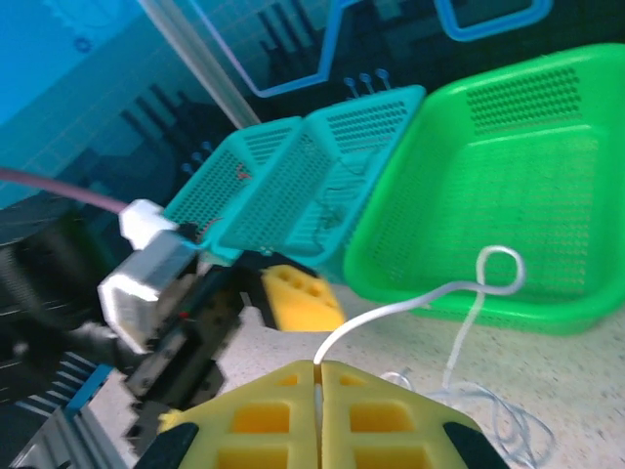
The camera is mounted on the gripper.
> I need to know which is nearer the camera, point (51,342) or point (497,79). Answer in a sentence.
It looks like point (51,342) is nearer.
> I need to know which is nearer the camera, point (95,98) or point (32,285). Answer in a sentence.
It looks like point (32,285) is nearer.
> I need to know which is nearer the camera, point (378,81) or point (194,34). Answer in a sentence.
It looks like point (378,81) is nearer.
